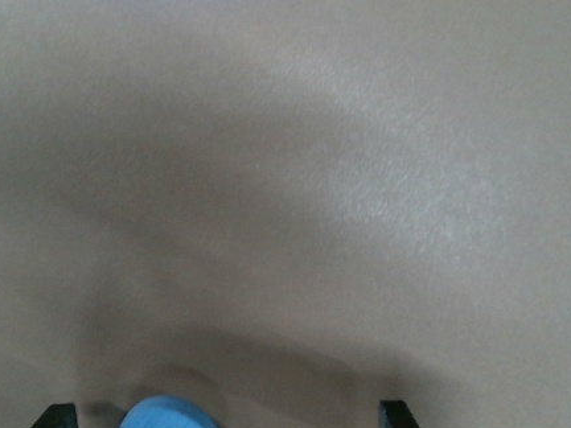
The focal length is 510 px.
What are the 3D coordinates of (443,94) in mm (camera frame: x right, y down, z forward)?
(45, -34, 147)

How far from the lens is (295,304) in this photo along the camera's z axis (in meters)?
0.15

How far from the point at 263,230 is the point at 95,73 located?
0.07 m

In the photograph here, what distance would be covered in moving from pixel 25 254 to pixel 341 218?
93 mm

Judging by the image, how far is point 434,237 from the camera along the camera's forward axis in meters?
0.15

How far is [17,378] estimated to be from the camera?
15.0 cm

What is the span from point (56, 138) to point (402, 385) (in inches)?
4.95

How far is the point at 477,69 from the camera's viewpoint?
147 millimetres

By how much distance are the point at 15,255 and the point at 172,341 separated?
0.05 metres

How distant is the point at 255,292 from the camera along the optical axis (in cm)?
15.0

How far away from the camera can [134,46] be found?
0.463 feet

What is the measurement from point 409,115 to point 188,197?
2.65 inches

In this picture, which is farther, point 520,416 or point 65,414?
point 520,416

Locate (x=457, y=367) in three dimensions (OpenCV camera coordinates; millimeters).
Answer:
(52, 47, 157)

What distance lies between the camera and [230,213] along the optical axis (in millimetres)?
148

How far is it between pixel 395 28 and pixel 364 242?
6.1 centimetres

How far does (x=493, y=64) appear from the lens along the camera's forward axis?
14.7cm

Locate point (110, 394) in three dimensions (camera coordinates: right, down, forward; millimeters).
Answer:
(-53, 55, 152)

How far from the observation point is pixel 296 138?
147mm
